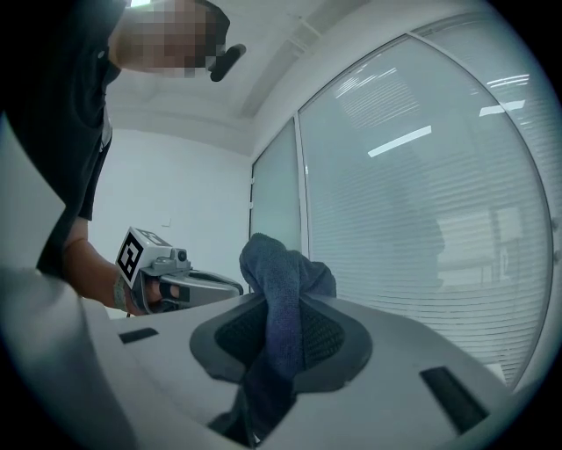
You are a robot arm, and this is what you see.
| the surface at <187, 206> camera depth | 3.9 ft. |
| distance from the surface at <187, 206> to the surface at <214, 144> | 2.9 ft. |
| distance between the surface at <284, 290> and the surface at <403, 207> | 1.7 ft. |
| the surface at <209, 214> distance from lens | 4.3 ft. |
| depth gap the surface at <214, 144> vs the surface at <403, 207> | 3.5 ft. |
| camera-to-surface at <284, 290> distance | 0.3 ft. |
